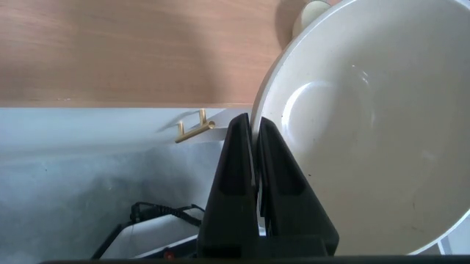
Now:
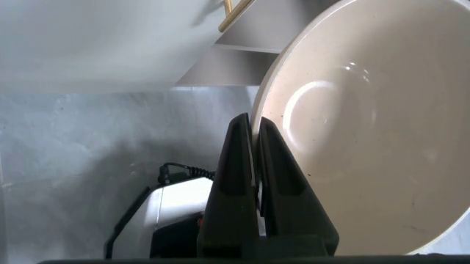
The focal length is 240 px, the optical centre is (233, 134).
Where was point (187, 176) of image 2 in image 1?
[156, 214]
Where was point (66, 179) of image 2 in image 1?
[47, 217]
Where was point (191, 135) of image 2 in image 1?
[165, 172]
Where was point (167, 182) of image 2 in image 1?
[138, 219]
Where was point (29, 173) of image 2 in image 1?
[13, 213]
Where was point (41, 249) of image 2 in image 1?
out of view
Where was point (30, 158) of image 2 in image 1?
[14, 200]
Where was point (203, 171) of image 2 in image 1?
[169, 209]
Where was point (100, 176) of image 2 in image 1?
[79, 213]
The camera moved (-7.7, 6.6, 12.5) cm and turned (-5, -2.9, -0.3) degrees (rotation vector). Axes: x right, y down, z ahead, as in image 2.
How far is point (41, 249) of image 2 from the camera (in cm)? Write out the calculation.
In image 1: out of view, so can't triangulate
Depth by eye ≈ 64.1 cm
